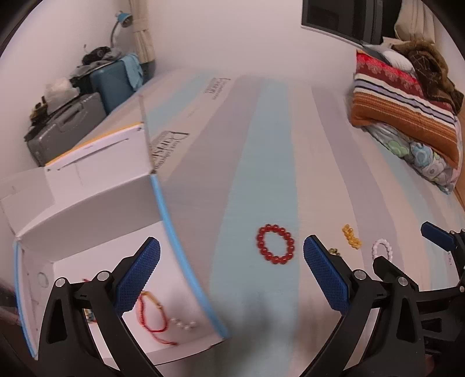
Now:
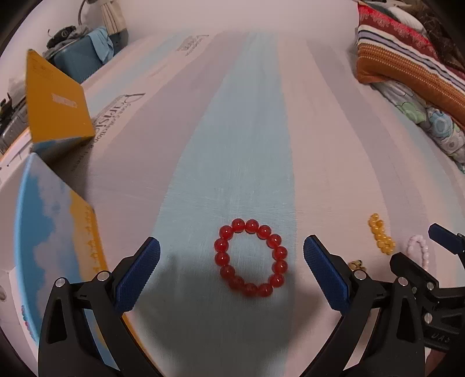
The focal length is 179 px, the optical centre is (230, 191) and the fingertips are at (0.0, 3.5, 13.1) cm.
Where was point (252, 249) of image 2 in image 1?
[275, 240]
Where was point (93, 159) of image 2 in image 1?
[160, 180]
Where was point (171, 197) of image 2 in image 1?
[229, 211]
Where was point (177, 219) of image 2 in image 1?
[233, 224]
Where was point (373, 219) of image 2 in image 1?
[346, 227]
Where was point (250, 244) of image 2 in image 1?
[274, 238]
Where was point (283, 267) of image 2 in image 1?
[292, 248]
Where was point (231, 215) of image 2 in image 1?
[263, 221]
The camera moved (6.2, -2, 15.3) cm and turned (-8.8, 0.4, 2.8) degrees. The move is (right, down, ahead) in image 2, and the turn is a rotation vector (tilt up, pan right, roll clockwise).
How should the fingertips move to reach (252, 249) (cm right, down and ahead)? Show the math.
Same point in image 1: (275, 240)
Lens distortion: small
Corrected for the turn = (275, 240) rotated by (8.8, -0.4, -2.8) degrees = (274, 209)
Parallax in y = 209 - 249 = -40 px
Pixels from centre = 209 - 191 = 18 px
Depth = (focal length × move down - pixels from centre × move ahead) / parallax = (179 × (-2) - 18 × 15.3) / (-40) = (-358 - 275.4) / (-40) = -633.4 / (-40) = 15.8 cm
Right of the camera ≈ 1.9 cm
Down from the camera ≈ 5.4 cm
Offset = (right, down, depth) - fingertips = (1.9, 5.4, 15.8) - (0.0, 3.5, 13.1) = (1.9, 1.9, 2.7) cm
If I closed now, would that point be between the fingertips? no
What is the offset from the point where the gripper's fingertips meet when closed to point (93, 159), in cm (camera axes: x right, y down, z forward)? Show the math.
Same point in image 1: (160, 180)
Lens distortion: too large to triangulate
Depth ≈ 23.1 cm
Right of the camera ≈ -23.1 cm
Down from the camera ≈ -5.4 cm
Offset = (right, down, depth) - fingertips = (-23.1, -5.4, 23.1) - (0.0, 3.5, 13.1) = (-23.1, -8.9, 10.0) cm
If I closed now, would that point be between the fingertips? no
